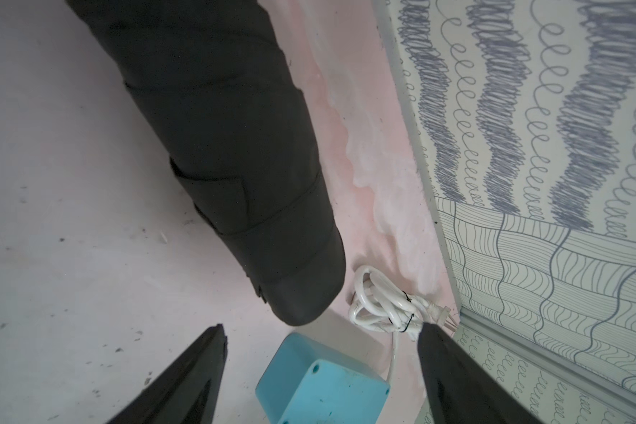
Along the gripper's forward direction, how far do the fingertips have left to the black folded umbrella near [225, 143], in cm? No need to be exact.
2cm
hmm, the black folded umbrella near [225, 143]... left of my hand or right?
left
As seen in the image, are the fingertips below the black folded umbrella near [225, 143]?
yes
